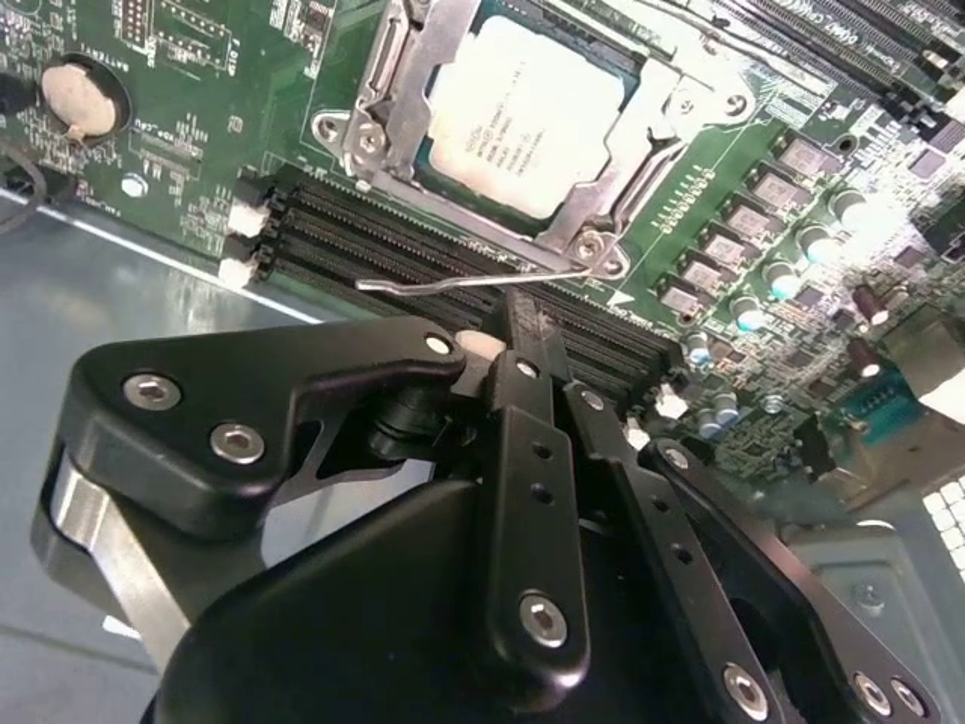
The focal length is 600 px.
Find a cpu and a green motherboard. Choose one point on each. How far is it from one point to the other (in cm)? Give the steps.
Cpu: at (519, 128), depth ≈ 15.7 cm
Green motherboard: at (181, 122), depth ≈ 17.5 cm
Offset in the image plane ≈ 9.9 cm
Depth offset = 17.5 − 15.7 = 1.8 cm
Distance = √(offset in the image plane² + depth offset²) = √(9.9² + 1.8²) = 10.1 cm
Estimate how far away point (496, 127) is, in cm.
15.8
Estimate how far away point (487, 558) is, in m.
0.069
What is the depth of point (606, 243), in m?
0.180
